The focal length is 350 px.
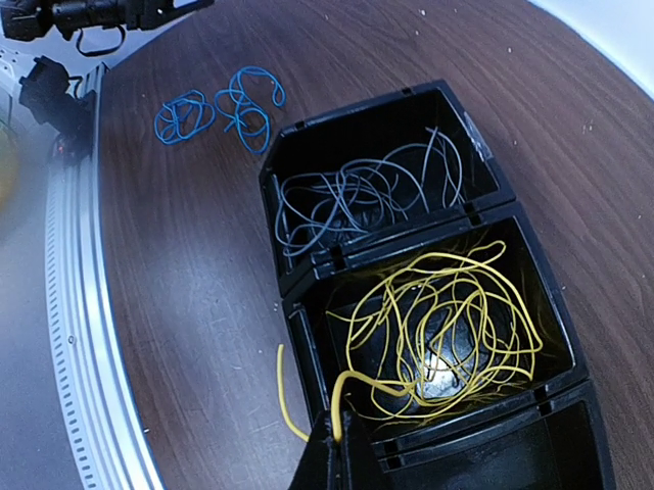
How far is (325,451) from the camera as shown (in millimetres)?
70

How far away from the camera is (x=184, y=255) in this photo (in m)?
0.335

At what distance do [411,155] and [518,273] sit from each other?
6.14 inches

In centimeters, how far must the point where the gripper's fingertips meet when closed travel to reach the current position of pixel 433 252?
14.6

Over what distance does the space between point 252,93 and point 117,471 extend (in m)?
0.471

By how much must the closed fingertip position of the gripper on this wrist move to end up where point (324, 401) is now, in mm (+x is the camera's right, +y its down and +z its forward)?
(-7, 51, 123)

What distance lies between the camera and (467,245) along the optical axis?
215mm

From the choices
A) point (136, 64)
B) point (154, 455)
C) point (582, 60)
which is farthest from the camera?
point (136, 64)

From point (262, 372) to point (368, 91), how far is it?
31.0 cm

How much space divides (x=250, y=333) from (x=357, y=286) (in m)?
0.106

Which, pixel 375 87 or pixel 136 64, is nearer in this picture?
pixel 375 87

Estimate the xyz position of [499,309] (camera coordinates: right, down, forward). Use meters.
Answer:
(0.130, 0.052, 0.245)

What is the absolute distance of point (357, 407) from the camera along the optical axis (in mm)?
243

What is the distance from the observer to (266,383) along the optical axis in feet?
0.885

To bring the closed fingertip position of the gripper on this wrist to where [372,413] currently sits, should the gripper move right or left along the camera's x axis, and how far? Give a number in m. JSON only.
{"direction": "right", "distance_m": 0.029}

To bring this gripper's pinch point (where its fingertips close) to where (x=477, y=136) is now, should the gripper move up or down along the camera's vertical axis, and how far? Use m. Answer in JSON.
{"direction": "up", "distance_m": 0.130}

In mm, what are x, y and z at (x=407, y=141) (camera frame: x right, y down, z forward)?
(68, -91, 299)

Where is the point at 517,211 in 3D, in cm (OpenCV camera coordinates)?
(11.7, -2.0, 19.7)

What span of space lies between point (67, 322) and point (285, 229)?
32.5cm

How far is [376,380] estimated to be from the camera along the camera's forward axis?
25.1 centimetres

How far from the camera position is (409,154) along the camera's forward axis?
0.314m

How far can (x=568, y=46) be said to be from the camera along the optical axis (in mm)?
335

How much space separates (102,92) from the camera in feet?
1.739

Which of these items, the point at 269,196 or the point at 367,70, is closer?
the point at 269,196

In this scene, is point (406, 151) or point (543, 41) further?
point (543, 41)

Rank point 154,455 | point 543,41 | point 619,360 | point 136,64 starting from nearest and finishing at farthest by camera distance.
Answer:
1. point 619,360
2. point 154,455
3. point 543,41
4. point 136,64

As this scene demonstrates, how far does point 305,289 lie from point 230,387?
0.129 m
